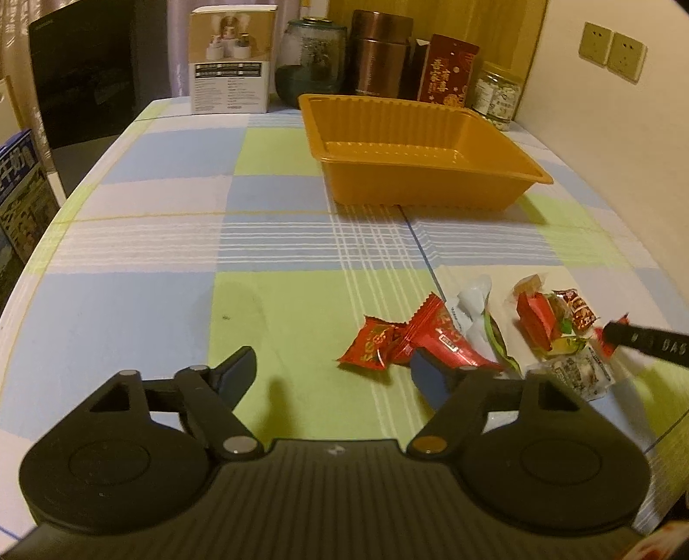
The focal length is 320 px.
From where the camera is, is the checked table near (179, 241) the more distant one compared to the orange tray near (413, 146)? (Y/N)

N

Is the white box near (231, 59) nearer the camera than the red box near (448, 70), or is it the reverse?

The white box is closest.

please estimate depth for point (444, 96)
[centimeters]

Somewhere near 54.0 cm.

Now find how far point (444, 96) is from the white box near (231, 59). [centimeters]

That's roughly 39.7 cm.

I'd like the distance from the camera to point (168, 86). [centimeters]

Maybe 71.5 cm.

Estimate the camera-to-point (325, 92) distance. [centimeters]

Depth: 48.8 cm.

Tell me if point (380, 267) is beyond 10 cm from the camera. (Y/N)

Y

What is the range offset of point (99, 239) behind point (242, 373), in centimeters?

My estimate is 11.8 cm.

